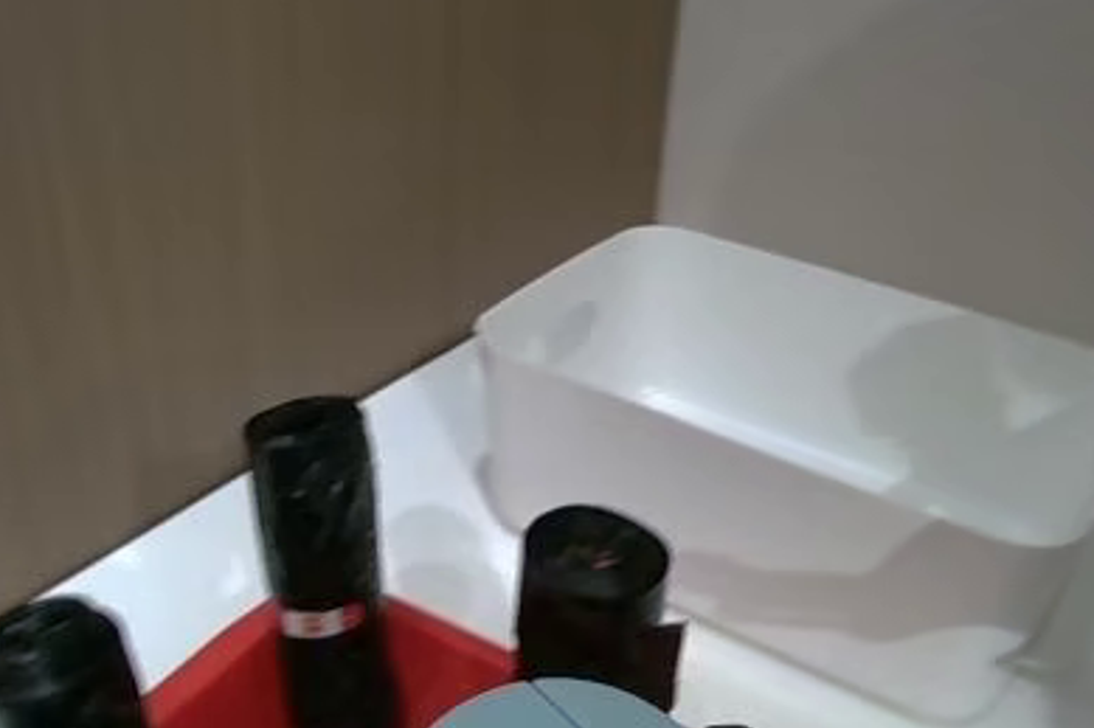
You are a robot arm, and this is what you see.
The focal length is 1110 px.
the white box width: 264 mm.
